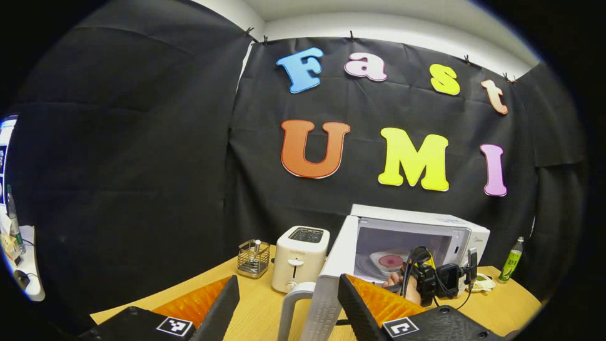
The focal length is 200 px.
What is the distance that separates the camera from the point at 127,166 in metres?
0.521

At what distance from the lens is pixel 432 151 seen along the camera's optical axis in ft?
2.507

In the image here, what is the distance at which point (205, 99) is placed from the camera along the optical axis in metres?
0.778

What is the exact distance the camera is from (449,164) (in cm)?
73.1

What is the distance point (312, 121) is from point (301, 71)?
0.349 metres

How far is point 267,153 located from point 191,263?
2.203 feet

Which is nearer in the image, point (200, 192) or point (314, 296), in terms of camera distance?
point (314, 296)

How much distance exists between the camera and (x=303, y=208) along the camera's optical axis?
0.838 metres

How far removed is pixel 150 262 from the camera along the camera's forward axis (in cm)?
55.1

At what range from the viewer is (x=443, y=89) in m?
0.786

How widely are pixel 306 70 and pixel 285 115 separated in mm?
329

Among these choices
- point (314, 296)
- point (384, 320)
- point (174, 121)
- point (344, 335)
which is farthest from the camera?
point (174, 121)

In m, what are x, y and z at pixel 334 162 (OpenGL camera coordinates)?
(0.133, 0.041, -0.847)

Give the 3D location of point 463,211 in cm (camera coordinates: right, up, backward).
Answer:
(72.7, -17.8, -67.3)

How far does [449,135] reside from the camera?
0.753 m

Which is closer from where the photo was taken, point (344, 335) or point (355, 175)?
point (344, 335)

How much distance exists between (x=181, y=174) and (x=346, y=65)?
3.260ft
